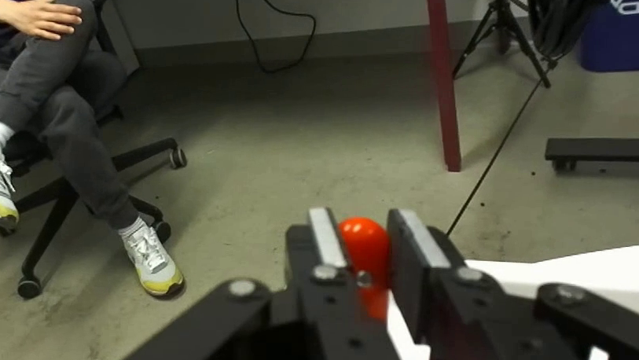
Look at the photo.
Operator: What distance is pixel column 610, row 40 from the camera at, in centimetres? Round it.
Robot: It's about 191 centimetres away.
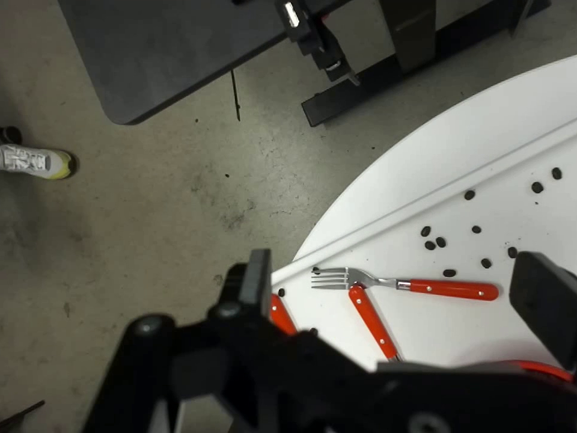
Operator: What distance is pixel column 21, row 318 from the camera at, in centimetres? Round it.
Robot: It's about 164 centimetres away.
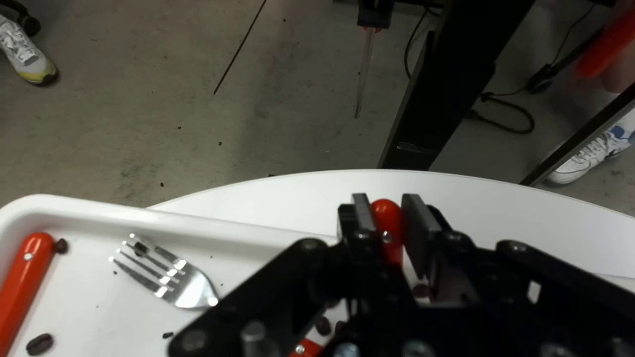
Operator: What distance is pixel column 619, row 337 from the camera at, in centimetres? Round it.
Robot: It's about 9 centimetres away.
